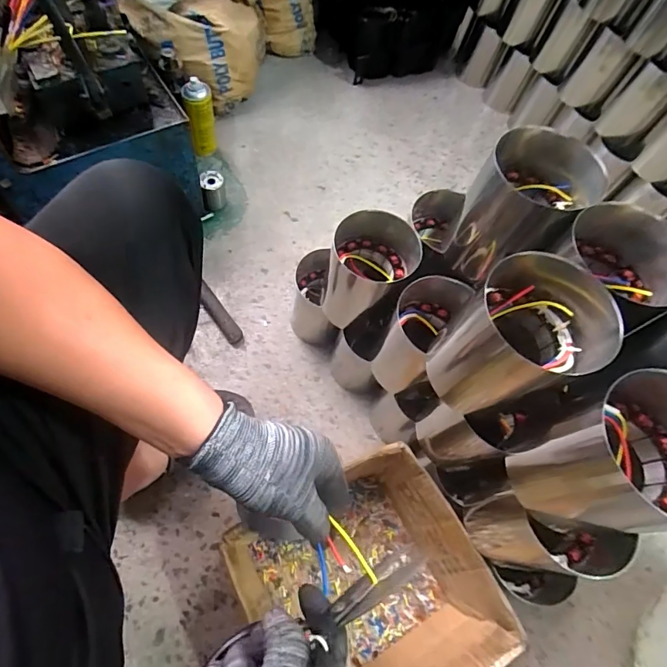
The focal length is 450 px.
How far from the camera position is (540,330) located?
0.50 metres

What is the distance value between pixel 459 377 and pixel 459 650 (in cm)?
38.3

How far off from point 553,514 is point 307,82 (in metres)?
1.17

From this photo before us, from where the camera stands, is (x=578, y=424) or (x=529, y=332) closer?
(x=578, y=424)

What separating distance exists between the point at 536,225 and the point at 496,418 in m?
0.22

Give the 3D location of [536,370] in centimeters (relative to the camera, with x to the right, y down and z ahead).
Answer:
(18.4, 3.3, 43.6)

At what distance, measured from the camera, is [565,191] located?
1.836 ft

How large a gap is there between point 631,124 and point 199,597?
122.8 cm

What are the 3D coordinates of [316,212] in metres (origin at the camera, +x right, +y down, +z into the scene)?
(-0.043, -0.285, 1.039)

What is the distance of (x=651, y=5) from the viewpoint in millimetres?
875

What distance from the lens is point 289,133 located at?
3.543 ft

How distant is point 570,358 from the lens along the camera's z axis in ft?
1.53

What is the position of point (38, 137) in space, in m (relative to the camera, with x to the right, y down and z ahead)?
(-0.477, -0.318, 0.669)

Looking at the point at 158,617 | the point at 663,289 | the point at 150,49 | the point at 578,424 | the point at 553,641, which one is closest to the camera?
the point at 578,424

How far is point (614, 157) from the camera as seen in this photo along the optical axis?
104.1cm

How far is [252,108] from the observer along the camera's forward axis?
111.6cm

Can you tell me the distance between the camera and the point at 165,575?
69.1cm

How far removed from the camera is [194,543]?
713 mm

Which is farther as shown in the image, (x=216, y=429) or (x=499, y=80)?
(x=499, y=80)

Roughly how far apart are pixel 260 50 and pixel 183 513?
43.43 inches

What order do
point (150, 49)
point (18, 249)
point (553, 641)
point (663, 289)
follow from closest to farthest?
point (18, 249), point (663, 289), point (553, 641), point (150, 49)

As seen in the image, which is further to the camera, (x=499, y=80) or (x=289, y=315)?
(x=499, y=80)

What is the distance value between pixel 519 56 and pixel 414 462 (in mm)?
1072
